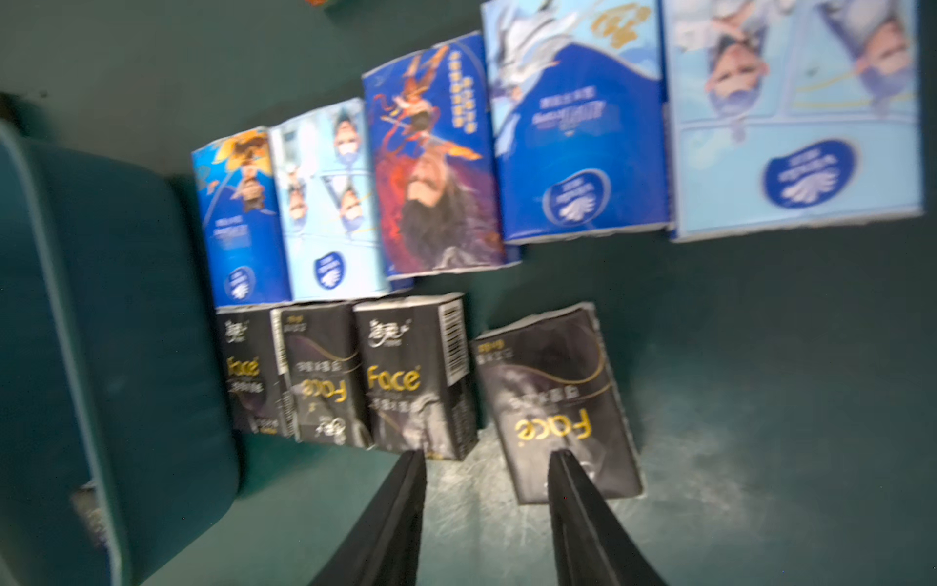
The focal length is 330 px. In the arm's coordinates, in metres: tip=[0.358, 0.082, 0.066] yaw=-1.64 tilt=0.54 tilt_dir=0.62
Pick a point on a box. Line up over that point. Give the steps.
Box: at (544, 369)
Going straight down, the gripper lands at: (503, 429)
Offset right in the picture ≈ 0.014 m
Offset up in the picture ≈ 0.023 m
Picture right, in the arm's axes = (cos(yaw), sin(yaw)) = (cos(-1.64), sin(-1.64)) = (-0.069, -0.998)
Picture up, in the arm's axes = (-sin(yaw), cos(yaw)) = (0.998, -0.069)
Move = offset right × picture right + offset up × picture up = 0.014 × (-0.069, -0.998) + 0.023 × (0.998, -0.069) = (0.022, -0.016) m
Target = tip + move = (0.358, 0.082) + (0.022, -0.016) = (0.380, 0.066) m
Distance to move = √(0.022² + (-0.016)²) = 0.027 m
Lined up before the move (within 0.02 m)? 0.027 ≥ 0.02, so no
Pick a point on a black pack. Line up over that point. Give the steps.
Black pack: at (411, 330)
Going straight down, the gripper lands at: (503, 429)
Offset right in the picture ≈ -0.039 m
Offset up in the picture ≈ 0.032 m
Picture right, in the arm's axes = (cos(yaw), sin(yaw)) = (cos(-1.64), sin(-1.64)) = (-0.069, -0.998)
Picture up, in the arm's axes = (-sin(yaw), cos(yaw)) = (0.998, -0.069)
Move = offset right × picture right + offset up × picture up = -0.039 × (-0.069, -0.998) + 0.032 × (0.998, -0.069) = (0.035, 0.037) m
Target = tip + move = (0.358, 0.082) + (0.035, 0.037) = (0.393, 0.119) m
Distance to move = √(0.035² + 0.037²) = 0.051 m
Lined up before the move (within 0.02 m)? 0.051 ≥ 0.02, so no
